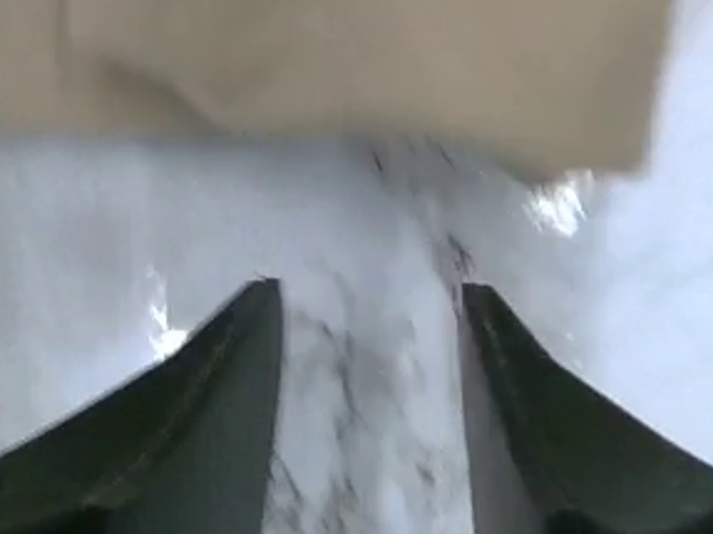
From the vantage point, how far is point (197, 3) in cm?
15.7

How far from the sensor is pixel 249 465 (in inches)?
4.87

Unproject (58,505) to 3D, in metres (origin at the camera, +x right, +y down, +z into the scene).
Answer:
(-0.021, 0.017, 0.072)

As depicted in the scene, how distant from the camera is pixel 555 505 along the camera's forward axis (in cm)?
7.0

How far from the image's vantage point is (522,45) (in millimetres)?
166

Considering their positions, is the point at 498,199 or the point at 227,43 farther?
the point at 498,199

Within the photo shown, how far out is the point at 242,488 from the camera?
0.120 m

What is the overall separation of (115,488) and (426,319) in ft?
0.375

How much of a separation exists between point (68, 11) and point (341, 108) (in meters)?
0.047

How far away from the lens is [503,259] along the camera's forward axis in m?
0.184

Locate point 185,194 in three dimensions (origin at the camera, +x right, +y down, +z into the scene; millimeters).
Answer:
(-31, -13, 176)

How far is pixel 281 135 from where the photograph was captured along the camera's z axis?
174 millimetres

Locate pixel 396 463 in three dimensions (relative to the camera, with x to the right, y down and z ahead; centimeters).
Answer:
(0.8, 3.8, 19.6)

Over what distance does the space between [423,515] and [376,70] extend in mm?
92

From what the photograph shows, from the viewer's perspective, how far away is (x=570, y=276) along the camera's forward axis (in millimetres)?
186

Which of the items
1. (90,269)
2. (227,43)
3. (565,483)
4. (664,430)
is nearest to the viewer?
(565,483)

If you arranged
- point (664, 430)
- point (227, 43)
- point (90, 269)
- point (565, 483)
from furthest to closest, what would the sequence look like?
point (664, 430)
point (90, 269)
point (227, 43)
point (565, 483)

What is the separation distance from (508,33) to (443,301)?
2.06 inches

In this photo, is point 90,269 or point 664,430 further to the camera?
point 664,430

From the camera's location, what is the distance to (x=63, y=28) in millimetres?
158

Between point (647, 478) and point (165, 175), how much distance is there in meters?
0.118
